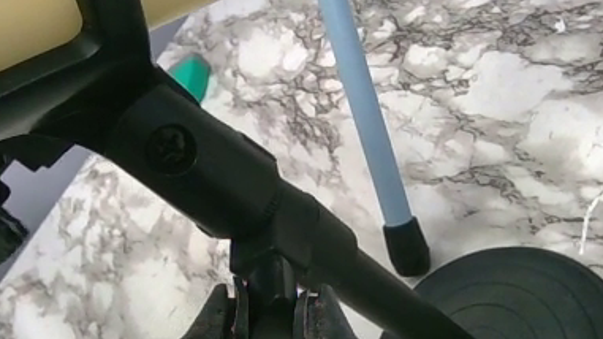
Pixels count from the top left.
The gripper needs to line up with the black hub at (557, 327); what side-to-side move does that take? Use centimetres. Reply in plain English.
About 10 centimeters to the right, I think.
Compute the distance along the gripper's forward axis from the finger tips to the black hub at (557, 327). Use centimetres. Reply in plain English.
It's 4 centimeters.
